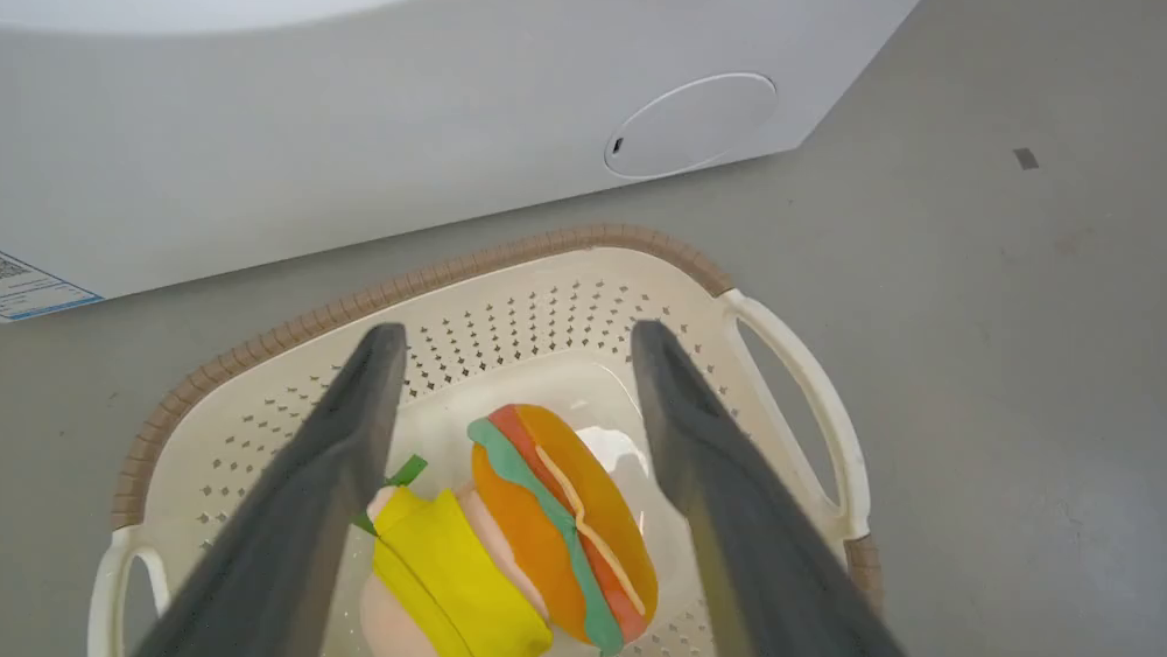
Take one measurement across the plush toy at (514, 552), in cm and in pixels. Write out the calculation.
Actual span ≈ 16.3 cm
Edges: (364, 633), (620, 497)
Apparent span = √((620 − 364)² + (633 − 497)²) = 290 px
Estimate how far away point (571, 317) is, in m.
0.35
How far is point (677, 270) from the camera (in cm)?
28.4
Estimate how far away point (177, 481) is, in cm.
27.2
